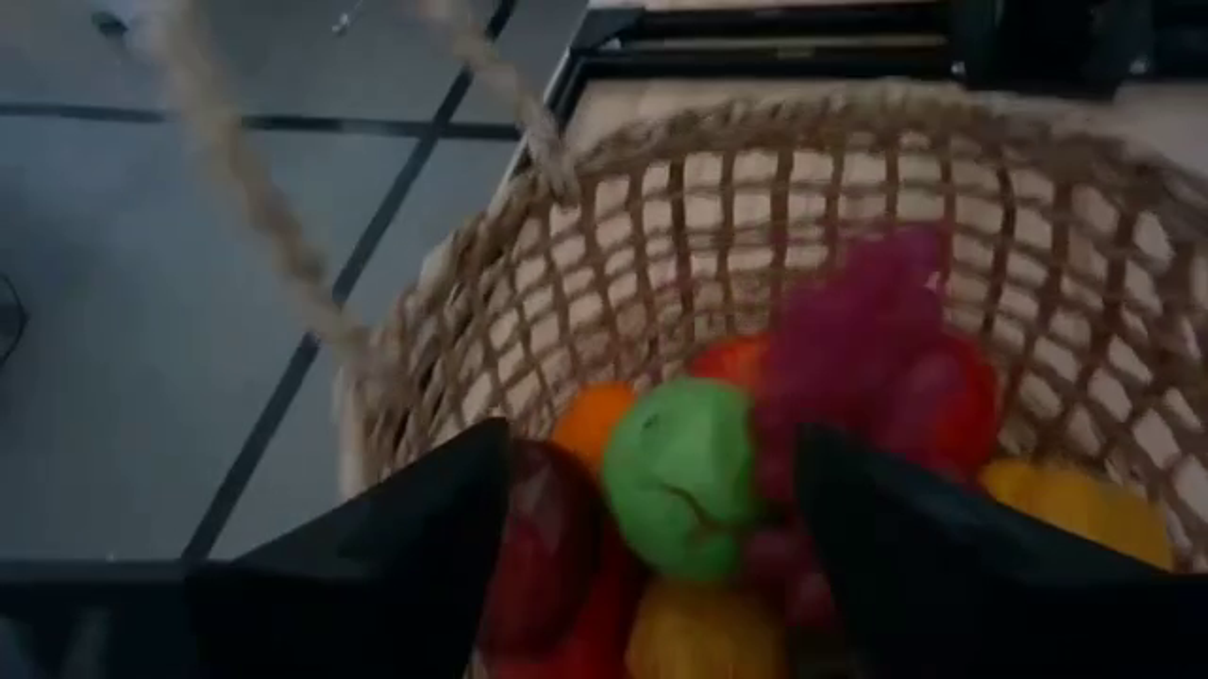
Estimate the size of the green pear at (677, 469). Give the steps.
Real span ≈ 7.3 cm
Edges: (667, 383), (692, 580)
Span in the image = √((692 − 667)² + (580 − 383)²) = 199 px
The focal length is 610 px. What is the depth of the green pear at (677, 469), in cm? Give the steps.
Distance = focal length × real span / span in the image = 610 × 7.3 / 199 = 22.4 cm
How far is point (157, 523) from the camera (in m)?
1.645
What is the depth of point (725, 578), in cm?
21.6
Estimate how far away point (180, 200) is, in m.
2.378
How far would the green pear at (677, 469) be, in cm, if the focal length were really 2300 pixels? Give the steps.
Distance = focal length × real span / span in the image = 2300 × 7.3 / 199 = 84.4 cm
